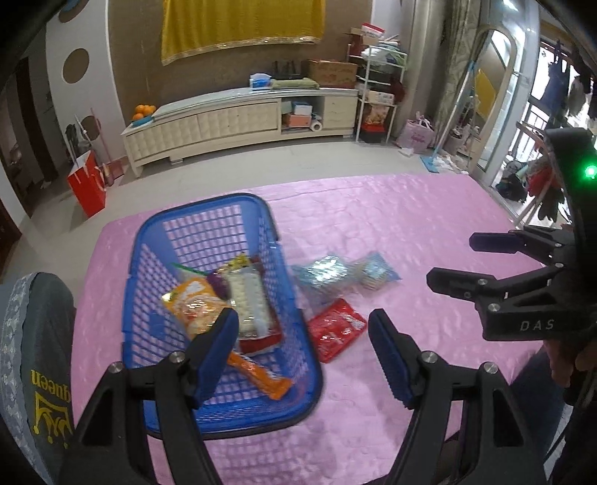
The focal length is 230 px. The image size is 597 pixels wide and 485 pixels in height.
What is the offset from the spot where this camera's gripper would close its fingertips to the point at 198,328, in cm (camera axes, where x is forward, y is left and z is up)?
(8.8, 11.2, -4.9)

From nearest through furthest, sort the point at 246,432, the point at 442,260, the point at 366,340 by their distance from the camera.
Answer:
the point at 246,432
the point at 366,340
the point at 442,260

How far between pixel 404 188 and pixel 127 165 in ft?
6.61

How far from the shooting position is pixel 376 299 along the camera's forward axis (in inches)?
13.22

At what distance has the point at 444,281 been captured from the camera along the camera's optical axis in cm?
12.0

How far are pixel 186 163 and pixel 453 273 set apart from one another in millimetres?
1676

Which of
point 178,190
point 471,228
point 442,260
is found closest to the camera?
point 442,260

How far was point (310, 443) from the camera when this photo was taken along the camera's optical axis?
0.20m

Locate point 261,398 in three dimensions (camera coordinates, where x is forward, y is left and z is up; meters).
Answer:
(0.239, 0.051, -0.183)

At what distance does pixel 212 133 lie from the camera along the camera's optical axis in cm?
130.3

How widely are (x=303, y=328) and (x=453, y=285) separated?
0.384ft

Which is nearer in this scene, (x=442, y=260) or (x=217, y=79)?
(x=442, y=260)

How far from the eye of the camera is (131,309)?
0.19 meters

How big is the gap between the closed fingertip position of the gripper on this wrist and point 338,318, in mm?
196

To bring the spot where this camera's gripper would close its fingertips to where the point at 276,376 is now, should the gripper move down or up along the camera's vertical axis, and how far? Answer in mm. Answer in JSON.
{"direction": "down", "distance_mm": 113}

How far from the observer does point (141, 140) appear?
1.12 m

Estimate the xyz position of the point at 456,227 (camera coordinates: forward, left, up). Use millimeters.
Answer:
(447, -363, 54)

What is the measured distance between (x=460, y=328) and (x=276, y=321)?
0.30 metres

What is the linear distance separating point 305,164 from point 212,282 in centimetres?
120.8

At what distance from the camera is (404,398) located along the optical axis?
0.205 ft

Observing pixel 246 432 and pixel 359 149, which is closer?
pixel 246 432

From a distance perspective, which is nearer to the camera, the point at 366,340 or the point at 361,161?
the point at 366,340

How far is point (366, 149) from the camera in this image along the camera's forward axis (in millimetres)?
1559

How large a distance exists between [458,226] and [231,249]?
495 mm

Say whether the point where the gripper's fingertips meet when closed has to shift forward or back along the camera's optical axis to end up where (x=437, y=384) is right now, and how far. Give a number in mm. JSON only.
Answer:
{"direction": "back", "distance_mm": 74}

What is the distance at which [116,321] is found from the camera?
28.2 centimetres

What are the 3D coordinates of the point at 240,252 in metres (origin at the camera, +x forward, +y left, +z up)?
(0.343, 0.094, -0.002)
